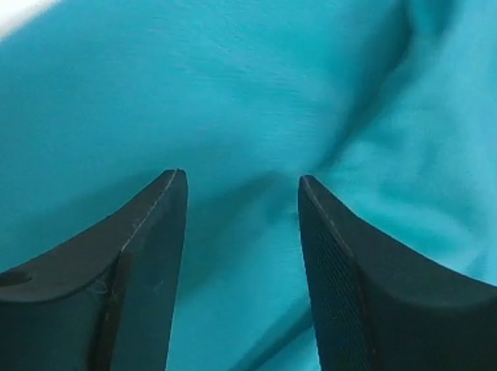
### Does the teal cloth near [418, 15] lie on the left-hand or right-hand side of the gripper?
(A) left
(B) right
(B) right

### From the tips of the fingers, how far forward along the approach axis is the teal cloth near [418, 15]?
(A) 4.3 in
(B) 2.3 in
(B) 2.3 in

